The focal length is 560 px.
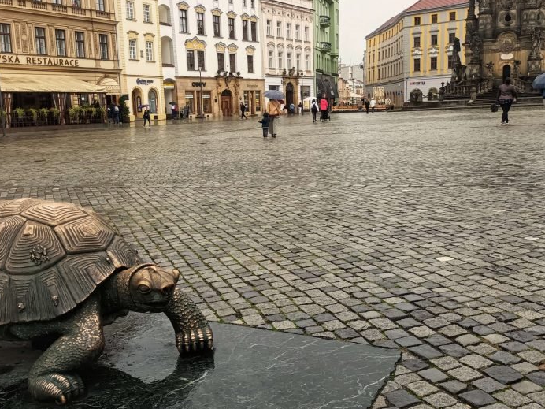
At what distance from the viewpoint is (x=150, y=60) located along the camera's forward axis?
48.4 meters

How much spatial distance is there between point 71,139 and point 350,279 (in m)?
22.1

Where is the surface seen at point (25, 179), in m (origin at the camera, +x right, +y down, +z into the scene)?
(-4.85, -0.49, 10.69)

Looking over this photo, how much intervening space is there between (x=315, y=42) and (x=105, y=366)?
74589 mm

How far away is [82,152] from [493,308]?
50.4 feet

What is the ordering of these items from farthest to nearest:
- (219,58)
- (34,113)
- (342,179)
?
1. (219,58)
2. (34,113)
3. (342,179)

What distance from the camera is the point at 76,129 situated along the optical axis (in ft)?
113

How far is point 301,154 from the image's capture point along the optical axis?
14571 mm

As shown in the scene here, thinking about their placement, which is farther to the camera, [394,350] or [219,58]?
[219,58]

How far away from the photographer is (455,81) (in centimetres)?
4842

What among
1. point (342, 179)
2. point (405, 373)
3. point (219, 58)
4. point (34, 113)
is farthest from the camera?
point (219, 58)

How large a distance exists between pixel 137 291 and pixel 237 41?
59.0 m

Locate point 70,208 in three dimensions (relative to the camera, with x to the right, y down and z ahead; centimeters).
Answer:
(-115, 2, 313)

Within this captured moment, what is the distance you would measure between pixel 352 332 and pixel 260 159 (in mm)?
10211

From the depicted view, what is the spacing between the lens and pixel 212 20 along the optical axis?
55.0 m

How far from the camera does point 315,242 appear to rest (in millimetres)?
5509

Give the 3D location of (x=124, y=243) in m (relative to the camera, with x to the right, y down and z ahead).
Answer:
(-0.83, 0.22, 3.10)

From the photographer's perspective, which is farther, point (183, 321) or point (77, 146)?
point (77, 146)

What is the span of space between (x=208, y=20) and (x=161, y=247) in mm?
52828

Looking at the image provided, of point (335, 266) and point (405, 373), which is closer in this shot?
point (405, 373)

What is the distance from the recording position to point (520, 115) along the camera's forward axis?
2909 cm

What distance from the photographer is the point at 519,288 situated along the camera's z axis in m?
4.10

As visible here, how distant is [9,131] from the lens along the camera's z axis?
3149 centimetres
